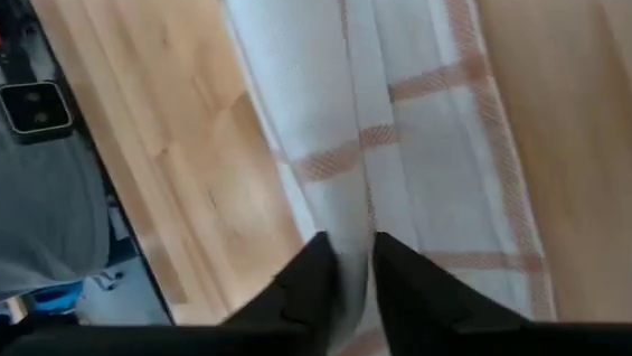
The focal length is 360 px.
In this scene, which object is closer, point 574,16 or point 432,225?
point 574,16

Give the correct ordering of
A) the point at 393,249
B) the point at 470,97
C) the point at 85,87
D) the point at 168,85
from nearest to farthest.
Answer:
the point at 393,249 < the point at 470,97 < the point at 168,85 < the point at 85,87

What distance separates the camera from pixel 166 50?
0.732 feet

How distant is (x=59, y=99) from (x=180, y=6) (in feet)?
0.657

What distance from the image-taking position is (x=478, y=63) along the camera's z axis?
4.28 inches

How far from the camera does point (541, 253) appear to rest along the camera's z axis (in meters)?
0.114

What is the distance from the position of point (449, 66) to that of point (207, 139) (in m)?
0.153

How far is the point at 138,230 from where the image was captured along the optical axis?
334 millimetres

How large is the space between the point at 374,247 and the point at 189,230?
20.3 centimetres

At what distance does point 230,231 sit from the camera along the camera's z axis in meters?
0.235

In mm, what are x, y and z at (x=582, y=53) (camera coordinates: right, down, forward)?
(72, -34, 98)

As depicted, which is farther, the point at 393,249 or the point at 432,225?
the point at 432,225

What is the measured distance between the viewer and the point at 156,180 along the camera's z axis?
0.282 m

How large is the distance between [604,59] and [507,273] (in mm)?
69

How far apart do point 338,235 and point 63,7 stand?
326 mm

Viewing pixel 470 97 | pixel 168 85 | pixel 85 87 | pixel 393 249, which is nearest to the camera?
pixel 393 249

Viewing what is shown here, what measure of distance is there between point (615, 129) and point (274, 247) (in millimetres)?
164

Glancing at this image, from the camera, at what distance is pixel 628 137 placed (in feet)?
0.317

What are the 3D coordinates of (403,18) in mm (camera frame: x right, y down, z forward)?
(28, -51, 117)

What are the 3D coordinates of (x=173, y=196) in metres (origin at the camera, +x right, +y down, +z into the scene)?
(-0.104, 0.014, 0.270)

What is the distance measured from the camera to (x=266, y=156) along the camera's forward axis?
0.192 m

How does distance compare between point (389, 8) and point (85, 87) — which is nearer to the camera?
point (389, 8)

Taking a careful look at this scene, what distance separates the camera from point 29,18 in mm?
341
